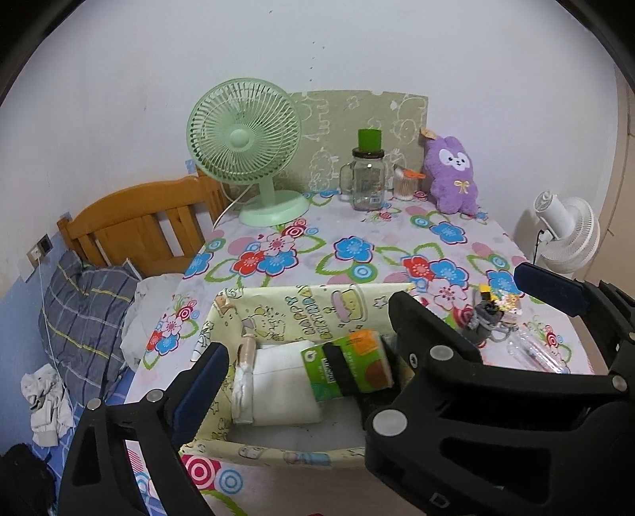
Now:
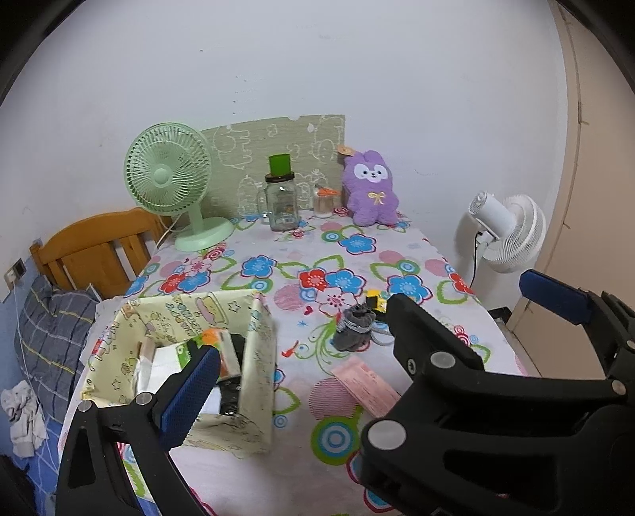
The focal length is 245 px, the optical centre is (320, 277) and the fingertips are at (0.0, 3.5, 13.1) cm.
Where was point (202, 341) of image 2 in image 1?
[352, 347]
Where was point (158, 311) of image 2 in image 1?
[269, 305]
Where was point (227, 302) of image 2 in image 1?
[374, 297]
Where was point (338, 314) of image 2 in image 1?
[453, 308]
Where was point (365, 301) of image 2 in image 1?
[483, 296]
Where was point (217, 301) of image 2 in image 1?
[362, 296]
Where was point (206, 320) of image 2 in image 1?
[338, 317]
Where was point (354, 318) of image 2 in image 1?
[488, 316]
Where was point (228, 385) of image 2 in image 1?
[375, 396]
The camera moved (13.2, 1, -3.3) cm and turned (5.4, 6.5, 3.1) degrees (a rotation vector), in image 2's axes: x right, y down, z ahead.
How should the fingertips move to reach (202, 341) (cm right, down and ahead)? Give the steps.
In image 1: (352, 347)
Lens distortion: too large to triangulate
Depth by eye: about 23.0 cm
Right of the camera: about -12.4 cm
Down from the camera: about 6.7 cm
Offset = (right, down, depth) - fingertips = (-12.4, 6.7, 23.0) - (0.0, 3.5, 13.1) = (-12.4, 3.2, 9.9) cm
Between the fingers? no
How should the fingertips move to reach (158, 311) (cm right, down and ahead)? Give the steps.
In image 1: (269, 305)
Lens distortion: too large to triangulate
Depth by eye: about 25.9 cm
Right of the camera: about -20.6 cm
Down from the camera: about 4.3 cm
Offset = (right, down, depth) - fingertips = (-20.6, 4.3, 25.9) - (0.0, 3.5, 13.1) = (-20.6, 0.8, 12.8) cm
Between the fingers? no
